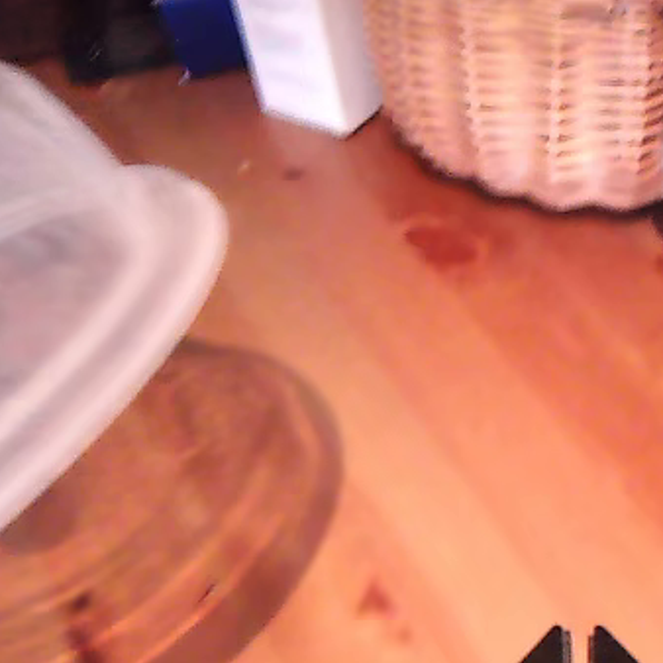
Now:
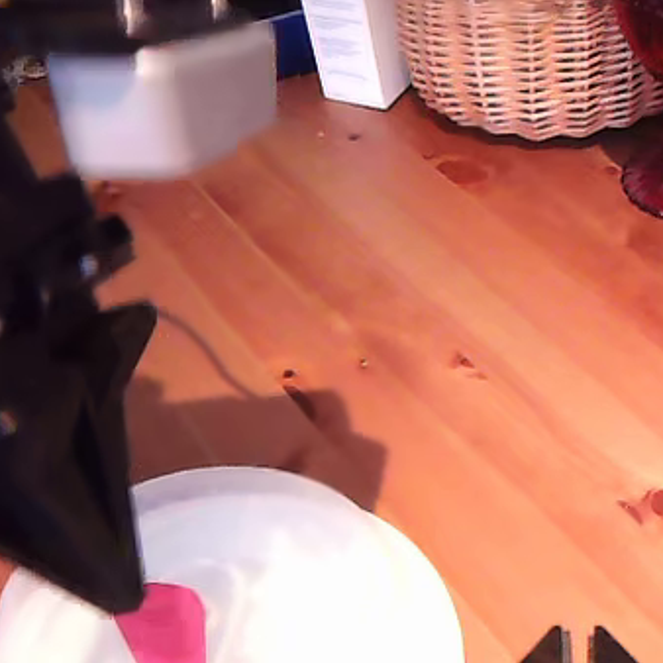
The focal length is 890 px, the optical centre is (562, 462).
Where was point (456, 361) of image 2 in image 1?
[366, 604]
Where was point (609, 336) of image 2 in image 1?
[630, 575]
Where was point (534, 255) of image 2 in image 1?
[528, 404]
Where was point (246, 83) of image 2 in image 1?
out of view
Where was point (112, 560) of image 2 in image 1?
out of view
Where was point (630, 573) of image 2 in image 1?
out of view
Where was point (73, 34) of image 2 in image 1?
moved
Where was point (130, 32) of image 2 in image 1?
out of view
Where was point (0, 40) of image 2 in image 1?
moved
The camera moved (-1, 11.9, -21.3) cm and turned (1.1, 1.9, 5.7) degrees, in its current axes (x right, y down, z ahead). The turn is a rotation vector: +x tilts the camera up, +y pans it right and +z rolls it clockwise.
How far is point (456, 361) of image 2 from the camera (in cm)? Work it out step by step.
Same point in image 1: (366, 604)
Lens distortion: small
Corrected for the turn = (366, 604) rotated by (-1.1, -1.9, -5.7) degrees = (350, 643)
Disparity in y = 643 - 361 = 282 px
Pixels from centre = 643 - 462 = 181 px
Depth = (focal length * move down - pixels from centre * move ahead) / disparity = (890 * 11.9 - 181 * (-21.3)) / 282 = (10591 - (-3855.3)) / 282 = 14446.3 / 282 = 51.2 cm
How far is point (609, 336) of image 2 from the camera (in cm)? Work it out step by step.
Same point in image 1: (630, 575)
Lens distortion: small
Corrected for the turn = (630, 575) rotated by (-1.1, -1.9, -5.7) degrees = (612, 586)
Disparity in y = 586 - 336 = 250 px
Pixels from centre = 586 - 462 = 124 px
Depth = (focal length * move down - pixels from centre * move ahead) / disparity = (890 * 11.9 - 124 * (-21.3)) / 250 = (10591 - (-2641.2)) / 250 = 13232.2 / 250 = 52.9 cm
